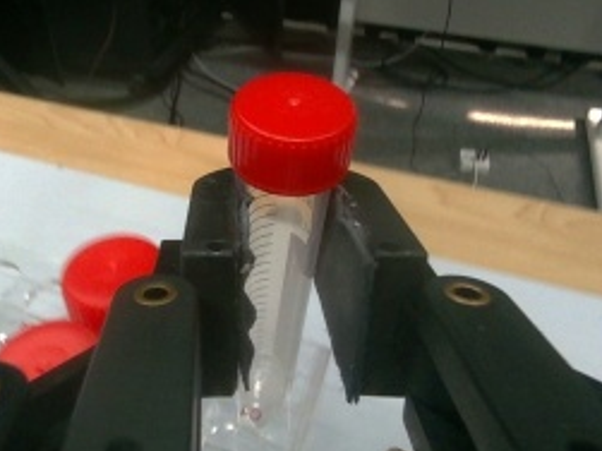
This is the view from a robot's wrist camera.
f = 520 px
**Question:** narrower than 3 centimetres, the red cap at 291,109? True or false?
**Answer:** true

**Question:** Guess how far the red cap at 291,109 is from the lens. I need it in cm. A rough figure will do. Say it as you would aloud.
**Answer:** seven centimetres

